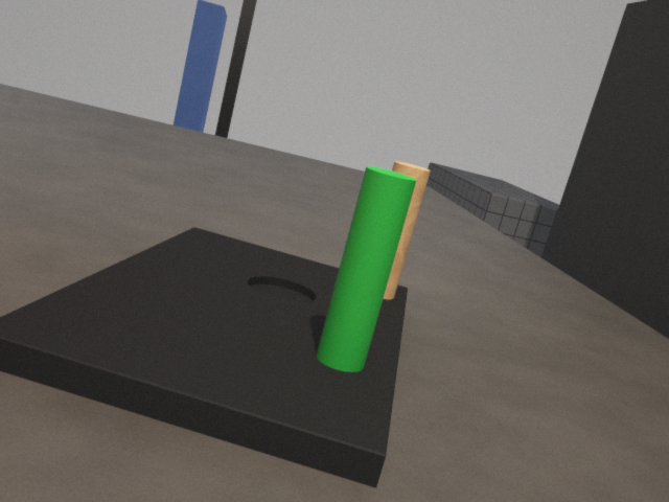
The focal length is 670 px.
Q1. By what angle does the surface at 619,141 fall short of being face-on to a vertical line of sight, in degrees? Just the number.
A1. 90

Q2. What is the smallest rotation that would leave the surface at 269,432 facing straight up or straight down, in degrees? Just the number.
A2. 90

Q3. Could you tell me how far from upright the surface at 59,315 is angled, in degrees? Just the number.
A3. 90

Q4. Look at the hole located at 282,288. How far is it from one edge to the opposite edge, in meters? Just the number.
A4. 0.03

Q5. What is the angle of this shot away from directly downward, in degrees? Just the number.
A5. 77

